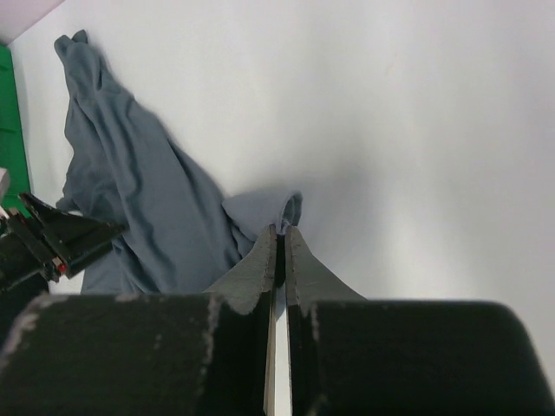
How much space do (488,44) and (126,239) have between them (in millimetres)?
475

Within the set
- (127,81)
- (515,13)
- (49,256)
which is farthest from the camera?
(127,81)

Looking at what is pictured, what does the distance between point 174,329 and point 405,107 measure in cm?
33.6

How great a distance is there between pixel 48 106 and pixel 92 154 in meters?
0.161

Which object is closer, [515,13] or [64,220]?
[515,13]

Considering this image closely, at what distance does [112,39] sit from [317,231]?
43.9 cm

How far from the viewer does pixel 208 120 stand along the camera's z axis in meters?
0.430

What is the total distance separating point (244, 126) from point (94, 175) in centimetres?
27.3

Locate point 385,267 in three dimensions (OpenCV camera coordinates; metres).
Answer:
(0.101, 0.055, 0.330)

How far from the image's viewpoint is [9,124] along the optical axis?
610 mm

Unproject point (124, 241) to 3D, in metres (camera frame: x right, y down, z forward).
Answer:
(-0.222, 0.044, 0.477)

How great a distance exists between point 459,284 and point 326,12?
1.009 ft

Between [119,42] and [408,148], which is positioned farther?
[119,42]

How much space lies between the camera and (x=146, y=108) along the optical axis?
480 millimetres

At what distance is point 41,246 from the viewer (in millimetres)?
390

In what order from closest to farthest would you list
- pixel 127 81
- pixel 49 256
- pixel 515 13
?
pixel 515 13 < pixel 49 256 < pixel 127 81

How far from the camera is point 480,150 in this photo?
295 millimetres

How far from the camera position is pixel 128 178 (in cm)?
47.8

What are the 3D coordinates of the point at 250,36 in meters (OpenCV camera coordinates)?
(-0.038, -0.209, 0.405)

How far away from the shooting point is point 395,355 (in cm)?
3.5

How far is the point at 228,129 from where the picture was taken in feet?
1.367

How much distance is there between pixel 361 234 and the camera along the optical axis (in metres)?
0.341

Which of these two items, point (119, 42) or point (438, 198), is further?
point (119, 42)
